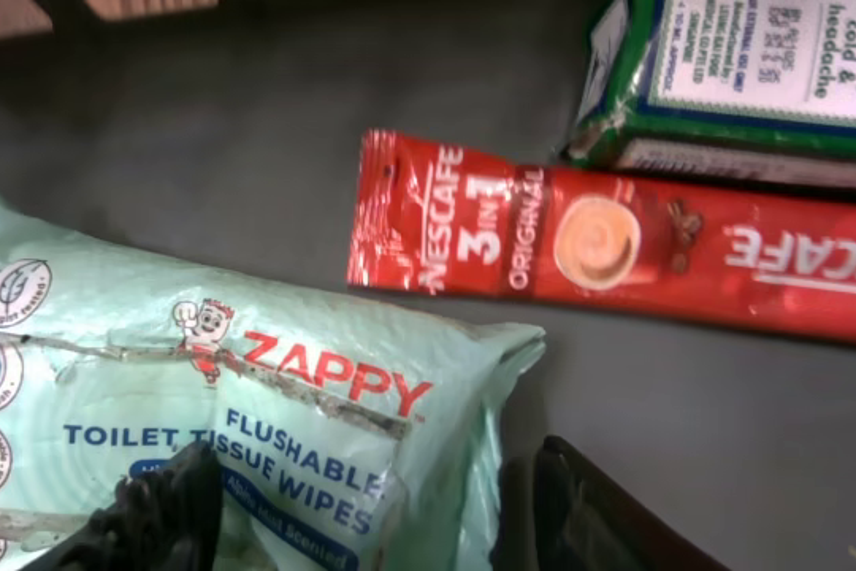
Check whether the red packet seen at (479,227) sits less than 3.3 centimetres away from the jaw tips.
no
